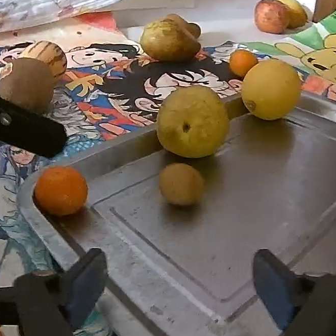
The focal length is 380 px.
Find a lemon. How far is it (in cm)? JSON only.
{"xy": [271, 89], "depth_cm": 31.6}
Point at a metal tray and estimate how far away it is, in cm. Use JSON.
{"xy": [277, 222], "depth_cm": 22.9}
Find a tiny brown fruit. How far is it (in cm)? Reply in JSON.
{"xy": [182, 182], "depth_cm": 23.2}
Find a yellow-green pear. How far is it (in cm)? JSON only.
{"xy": [193, 121], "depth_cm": 25.4}
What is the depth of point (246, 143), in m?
0.30
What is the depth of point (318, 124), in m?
0.34
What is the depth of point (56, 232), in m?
0.20
